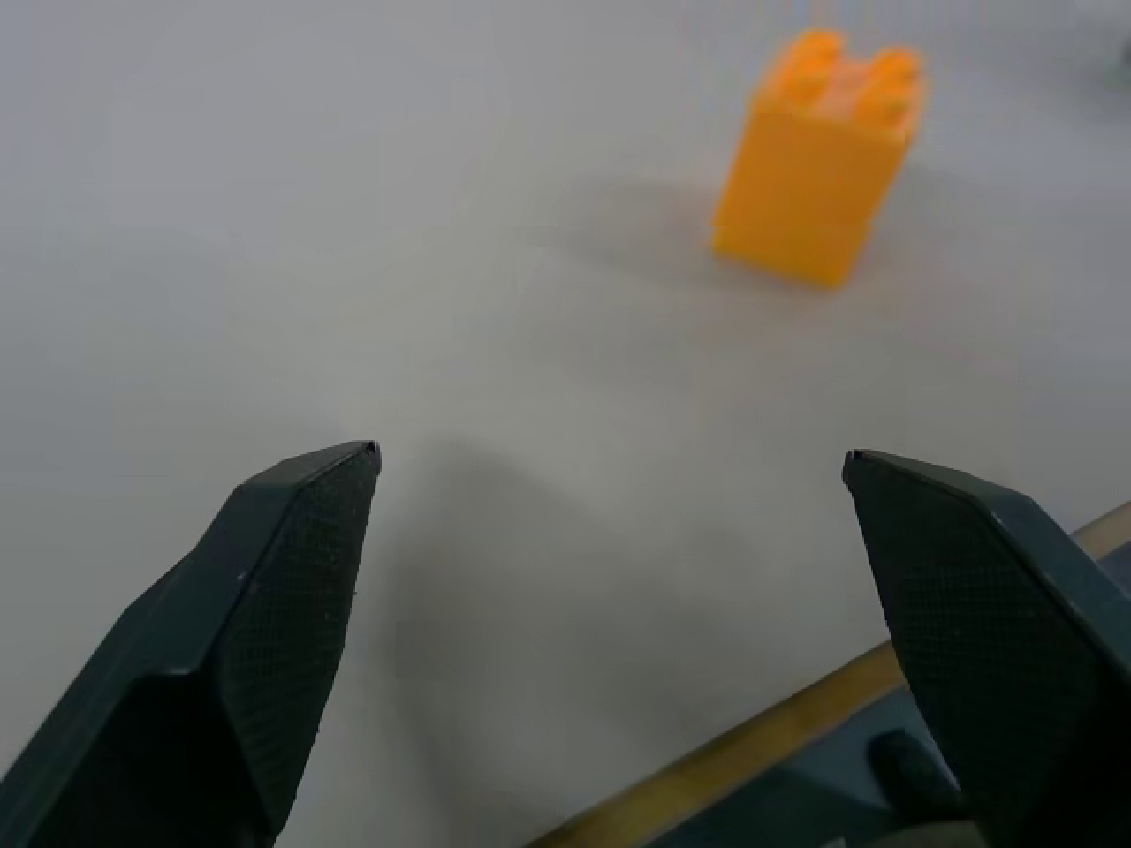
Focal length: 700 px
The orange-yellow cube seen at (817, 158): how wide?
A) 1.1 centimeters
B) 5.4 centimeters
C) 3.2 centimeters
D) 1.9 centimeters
C
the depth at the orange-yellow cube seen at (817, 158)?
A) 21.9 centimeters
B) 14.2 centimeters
B
